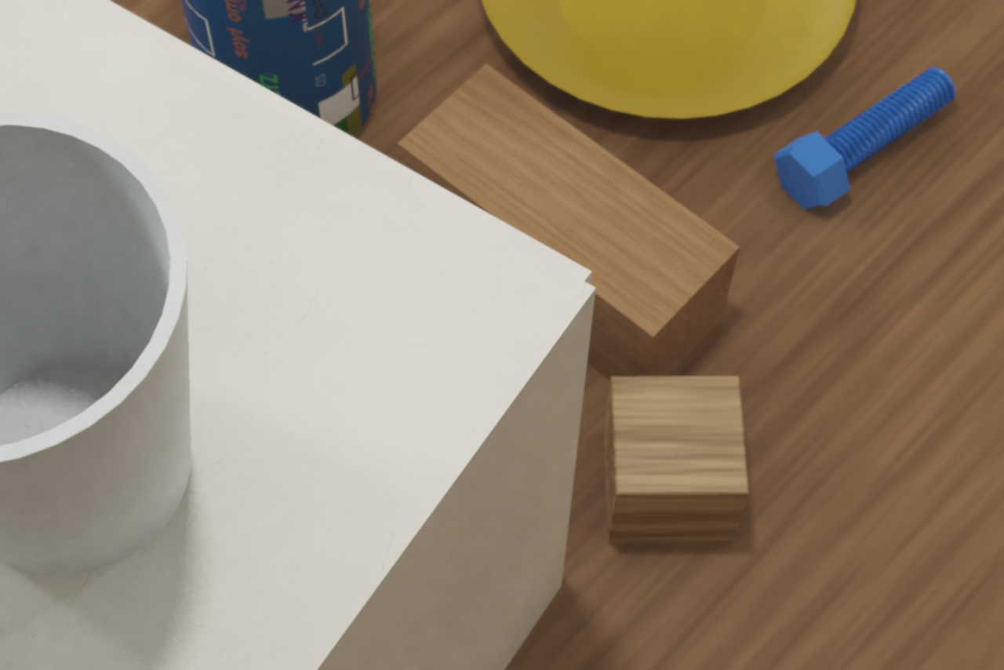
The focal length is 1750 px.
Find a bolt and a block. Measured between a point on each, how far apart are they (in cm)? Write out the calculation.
Bolt: pixel (857, 140), depth ~ 65.0 cm
Block: pixel (582, 219), depth ~ 59.4 cm
Difference in the image plane ~ 11.0 cm
Depth difference = 65.0 - 59.4 = 5.6 cm
Straight-line distance = sqrt(difference in the image plane**2 + depth difference**2) = sqrt(11.0**2 + 5.6**2) = 12.3 cm
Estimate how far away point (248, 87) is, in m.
0.437
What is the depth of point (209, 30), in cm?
60.1
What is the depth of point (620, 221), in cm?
59.4
